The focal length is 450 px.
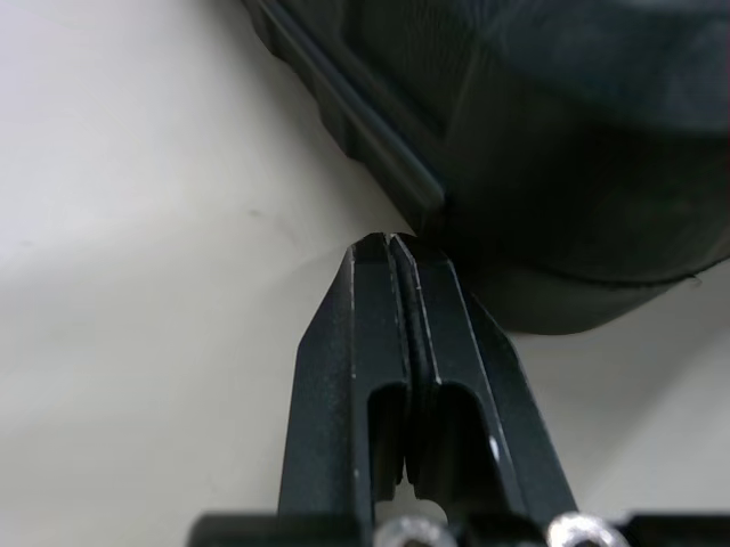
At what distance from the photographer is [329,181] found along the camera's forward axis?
12.0 centimetres

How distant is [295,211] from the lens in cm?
11.4

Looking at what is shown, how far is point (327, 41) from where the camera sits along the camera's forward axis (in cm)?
9.5

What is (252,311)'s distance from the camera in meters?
0.098

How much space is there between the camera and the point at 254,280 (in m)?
0.102

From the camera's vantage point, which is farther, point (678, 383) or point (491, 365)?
point (678, 383)

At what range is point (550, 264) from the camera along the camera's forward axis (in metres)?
0.072

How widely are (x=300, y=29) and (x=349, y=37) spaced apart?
29mm

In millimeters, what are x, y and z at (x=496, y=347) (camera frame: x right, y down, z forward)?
(18, 10, 62)

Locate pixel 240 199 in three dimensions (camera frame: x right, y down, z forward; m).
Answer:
(-0.032, -0.019, 0.115)

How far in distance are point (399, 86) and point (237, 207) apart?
0.181 feet

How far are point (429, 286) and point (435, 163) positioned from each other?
2.1cm

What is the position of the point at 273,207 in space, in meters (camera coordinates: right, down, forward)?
(-0.024, -0.017, 0.114)

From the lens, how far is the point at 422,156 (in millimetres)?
77

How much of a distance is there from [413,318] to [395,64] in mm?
44

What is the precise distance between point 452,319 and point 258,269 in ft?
0.181

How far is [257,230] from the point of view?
0.359 feet

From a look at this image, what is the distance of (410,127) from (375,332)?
39mm

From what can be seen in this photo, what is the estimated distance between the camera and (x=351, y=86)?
0.092 m

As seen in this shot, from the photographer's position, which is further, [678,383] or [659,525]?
[678,383]
